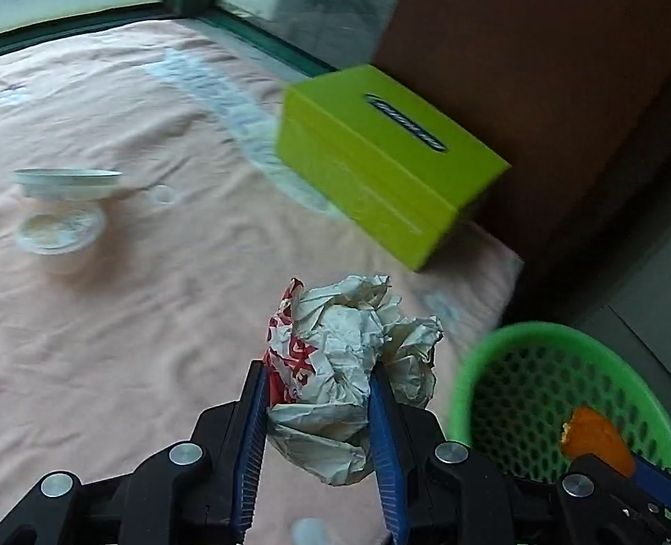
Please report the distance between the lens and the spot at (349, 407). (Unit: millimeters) I'd estimate 107 millimeters.
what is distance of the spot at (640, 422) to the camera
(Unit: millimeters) The depth is 341 millimeters.
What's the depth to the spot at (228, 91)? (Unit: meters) Looks like 0.524 meters.
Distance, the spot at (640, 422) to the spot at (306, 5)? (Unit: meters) It comes to 1.085 meters.
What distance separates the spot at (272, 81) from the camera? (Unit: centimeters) Looks like 57.8 centimeters.
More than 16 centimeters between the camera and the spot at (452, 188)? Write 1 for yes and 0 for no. 1
